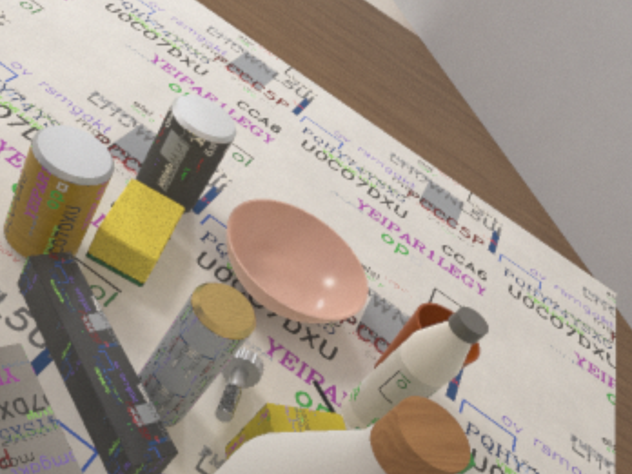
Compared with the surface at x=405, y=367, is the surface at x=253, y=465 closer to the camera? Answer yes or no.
yes
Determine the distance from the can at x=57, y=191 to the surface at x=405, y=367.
339 millimeters
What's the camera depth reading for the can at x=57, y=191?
565 millimeters
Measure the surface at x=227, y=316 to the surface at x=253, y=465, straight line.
230 millimeters
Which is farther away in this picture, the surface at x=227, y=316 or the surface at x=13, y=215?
the surface at x=13, y=215
